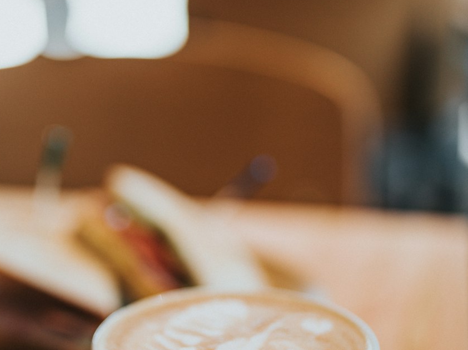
width across the sandwich at [164, 239]:
6.7 centimeters
the sandwich at [164, 239] distance to camera:
70.8 centimeters
